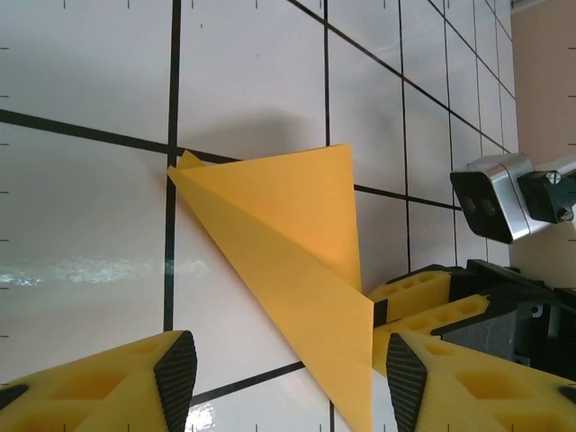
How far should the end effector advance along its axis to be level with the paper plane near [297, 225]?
Approx. 2.9 in

